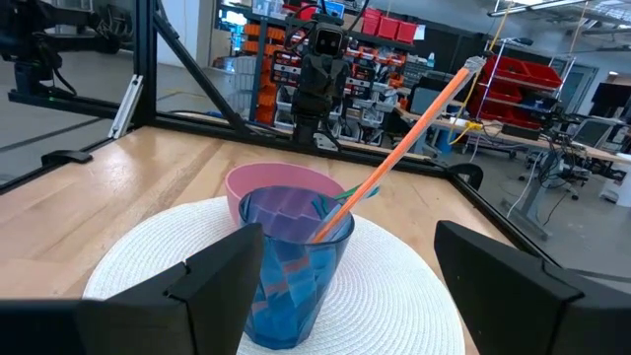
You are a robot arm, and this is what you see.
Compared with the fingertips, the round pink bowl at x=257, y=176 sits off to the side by 0.092 m left.
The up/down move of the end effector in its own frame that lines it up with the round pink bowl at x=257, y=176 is 0.093 m down.
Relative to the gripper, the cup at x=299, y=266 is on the left.
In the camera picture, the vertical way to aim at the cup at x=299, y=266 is down.
